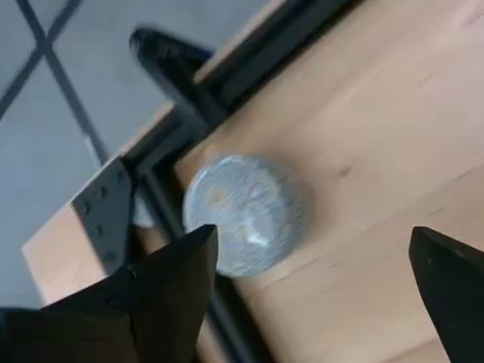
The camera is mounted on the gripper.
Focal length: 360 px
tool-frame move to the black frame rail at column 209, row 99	left 0.050m / up 0.030m / forward 0.105m
